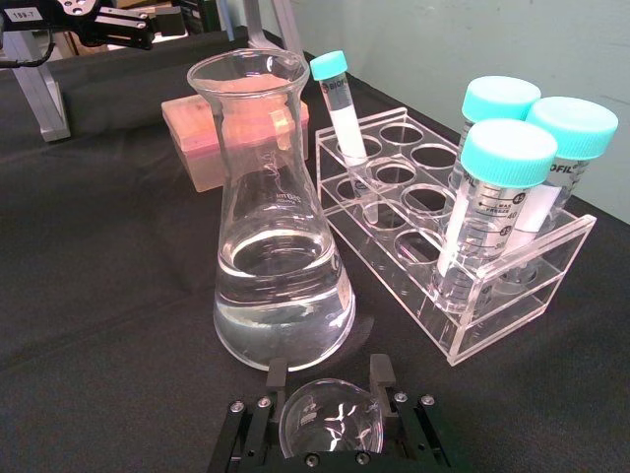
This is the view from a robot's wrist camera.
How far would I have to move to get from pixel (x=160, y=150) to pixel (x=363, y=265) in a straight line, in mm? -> 258
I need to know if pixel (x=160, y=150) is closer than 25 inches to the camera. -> yes
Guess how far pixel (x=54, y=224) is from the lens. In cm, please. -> 32.0
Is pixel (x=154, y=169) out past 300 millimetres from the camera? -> yes
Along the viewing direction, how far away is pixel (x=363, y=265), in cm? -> 27.4
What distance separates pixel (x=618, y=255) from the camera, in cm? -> 26.9
